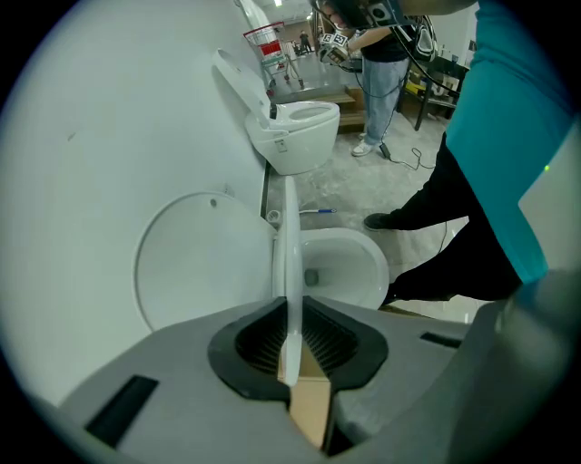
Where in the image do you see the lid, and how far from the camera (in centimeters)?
(205,263), 22.4 centimeters

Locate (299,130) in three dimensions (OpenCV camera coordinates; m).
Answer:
(0.049, -0.629, 0.730)

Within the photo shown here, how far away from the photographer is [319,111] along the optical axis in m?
0.779

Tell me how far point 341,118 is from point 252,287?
1.626 metres

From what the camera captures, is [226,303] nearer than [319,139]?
Yes

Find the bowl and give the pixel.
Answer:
(345, 263)

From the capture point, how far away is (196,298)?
193 mm

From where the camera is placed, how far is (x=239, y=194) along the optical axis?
740 mm

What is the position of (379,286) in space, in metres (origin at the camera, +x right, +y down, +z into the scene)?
(0.308, 0.192, 0.409)

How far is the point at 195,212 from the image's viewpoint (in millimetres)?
218

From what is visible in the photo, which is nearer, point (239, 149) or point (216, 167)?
point (216, 167)

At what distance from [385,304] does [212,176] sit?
111.5 cm

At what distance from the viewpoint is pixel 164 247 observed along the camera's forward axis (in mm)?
159

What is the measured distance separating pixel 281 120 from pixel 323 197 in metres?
0.595

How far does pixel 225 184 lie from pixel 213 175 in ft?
0.282

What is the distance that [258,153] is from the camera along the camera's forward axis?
39.38 inches

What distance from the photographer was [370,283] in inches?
17.52

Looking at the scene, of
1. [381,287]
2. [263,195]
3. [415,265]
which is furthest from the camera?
[263,195]

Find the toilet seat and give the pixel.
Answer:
[289, 263]

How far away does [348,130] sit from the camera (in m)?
1.107
